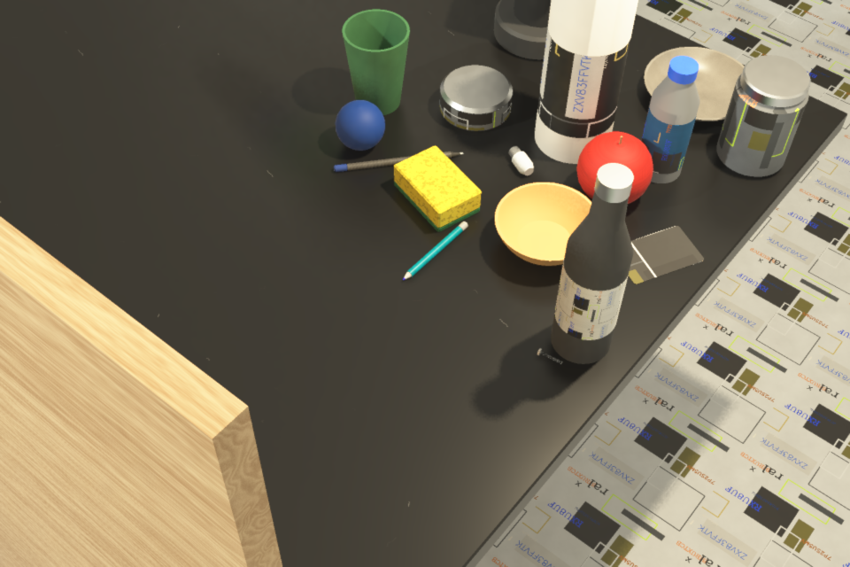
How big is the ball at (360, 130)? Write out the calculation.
Actual span ≈ 5.5 cm
Edge pixels: (360, 100), (360, 150)
Span in pixels = 150 - 100 = 50 px
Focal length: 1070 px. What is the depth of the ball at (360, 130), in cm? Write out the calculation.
Depth = focal length × actual span / span in pixels = 1070 × 5.5 / 50 = 117.7 cm
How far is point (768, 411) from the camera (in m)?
1.981
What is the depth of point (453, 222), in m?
1.163
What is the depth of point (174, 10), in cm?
139.7
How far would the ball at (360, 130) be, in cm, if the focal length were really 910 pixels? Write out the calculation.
Depth = focal length × actual span / span in pixels = 910 × 5.5 / 50 = 100.1 cm
